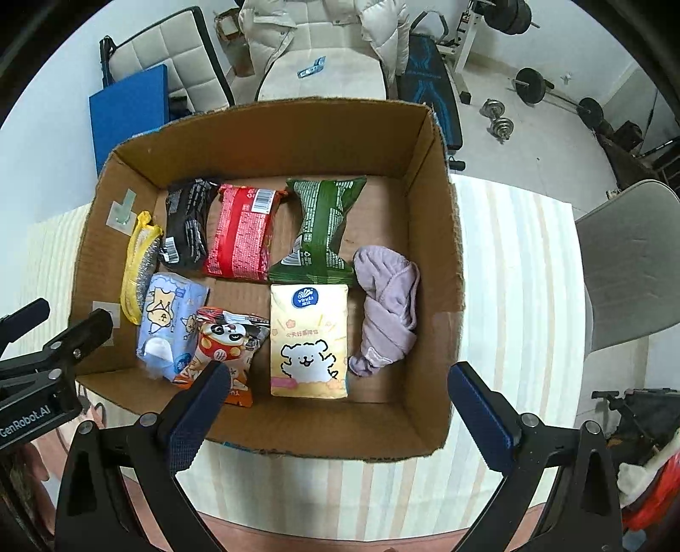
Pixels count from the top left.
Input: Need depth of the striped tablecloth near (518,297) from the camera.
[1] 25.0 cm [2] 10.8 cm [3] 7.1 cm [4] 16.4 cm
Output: 1
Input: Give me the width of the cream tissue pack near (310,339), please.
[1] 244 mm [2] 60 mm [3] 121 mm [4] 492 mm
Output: 2
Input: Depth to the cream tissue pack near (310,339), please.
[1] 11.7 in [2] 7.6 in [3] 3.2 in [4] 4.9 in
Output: 2
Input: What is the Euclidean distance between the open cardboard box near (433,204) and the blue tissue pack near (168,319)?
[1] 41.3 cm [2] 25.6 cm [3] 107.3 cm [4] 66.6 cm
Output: 2
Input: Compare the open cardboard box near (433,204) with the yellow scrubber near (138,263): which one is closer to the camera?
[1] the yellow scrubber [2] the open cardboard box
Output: 2
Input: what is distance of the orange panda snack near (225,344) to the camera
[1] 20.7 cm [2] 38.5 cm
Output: 1
